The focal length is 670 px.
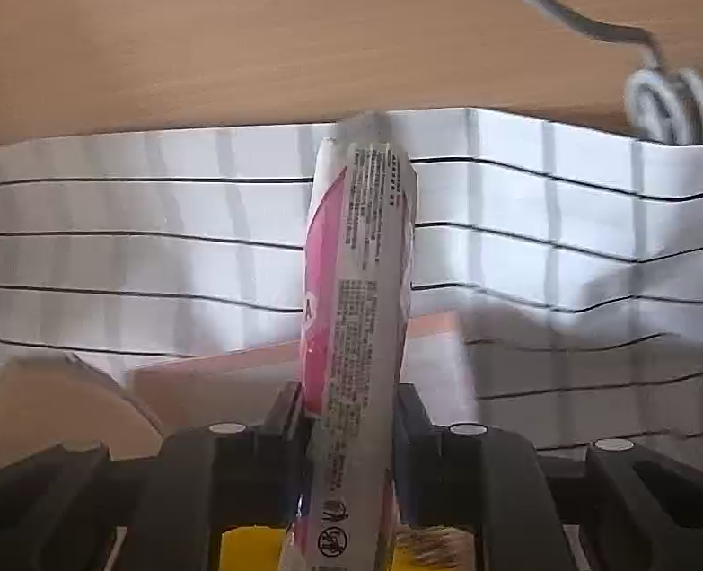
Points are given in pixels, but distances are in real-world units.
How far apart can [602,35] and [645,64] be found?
52 millimetres

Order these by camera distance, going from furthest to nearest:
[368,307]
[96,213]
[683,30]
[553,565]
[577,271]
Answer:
[96,213] → [577,271] → [683,30] → [368,307] → [553,565]

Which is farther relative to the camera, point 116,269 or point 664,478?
point 116,269

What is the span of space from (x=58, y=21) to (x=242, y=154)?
0.430 feet

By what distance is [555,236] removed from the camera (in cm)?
31.5

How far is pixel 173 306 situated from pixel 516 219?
206mm

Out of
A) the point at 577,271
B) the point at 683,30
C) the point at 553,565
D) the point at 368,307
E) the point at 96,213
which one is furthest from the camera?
the point at 96,213

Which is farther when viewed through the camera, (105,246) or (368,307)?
(105,246)

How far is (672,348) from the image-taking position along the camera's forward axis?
0.333 metres

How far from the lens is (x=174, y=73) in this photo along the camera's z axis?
1.092 feet

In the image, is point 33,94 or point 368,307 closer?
point 368,307

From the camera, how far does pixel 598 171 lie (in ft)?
0.911

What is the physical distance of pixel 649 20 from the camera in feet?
0.869

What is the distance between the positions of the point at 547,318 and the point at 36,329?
0.316 meters

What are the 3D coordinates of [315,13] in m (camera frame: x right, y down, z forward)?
(-0.017, -0.129, 0.299)

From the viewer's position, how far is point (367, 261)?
0.377 ft

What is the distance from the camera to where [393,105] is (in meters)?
0.324

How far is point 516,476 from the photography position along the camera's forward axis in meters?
0.082

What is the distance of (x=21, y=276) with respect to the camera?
0.414 meters

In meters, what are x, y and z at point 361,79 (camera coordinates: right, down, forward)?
(0.005, -0.101, 0.318)

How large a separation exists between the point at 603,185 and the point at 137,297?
0.274m

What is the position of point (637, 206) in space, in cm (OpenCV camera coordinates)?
(12.6, -3.3, 27.5)

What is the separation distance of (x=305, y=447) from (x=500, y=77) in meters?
0.242
